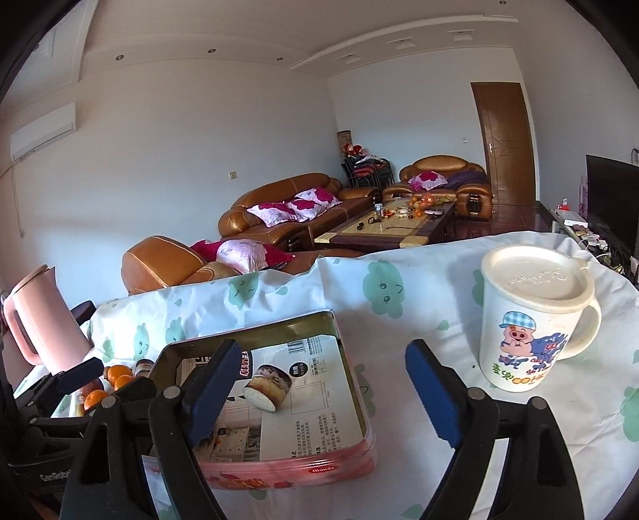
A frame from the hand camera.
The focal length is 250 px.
(1) Checking: how far is the point at (512,197) from my camera right now? Use a full sentence.
Solution: As far as I can tell, the point at (512,197) is 3.01 metres from the camera.
(2) What is the depth value of the point at (205,223)? Use a full sentence.
Solution: The point at (205,223) lies at roughly 2.47 metres from the camera.
(3) Which one is deeper in the image, the point at (356,234) or the point at (488,361)? Use a full sentence.
Solution: Between the point at (488,361) and the point at (356,234), the one lying at greater depth is the point at (356,234).
(4) Depth of the point at (339,219) from the viewer? Use a full sentence.
Solution: The distance between the lens and the point at (339,219) is 2.70 metres.
(5) I need to know if the point at (283,182) is closer than 5 metres to the camera.
Solution: yes
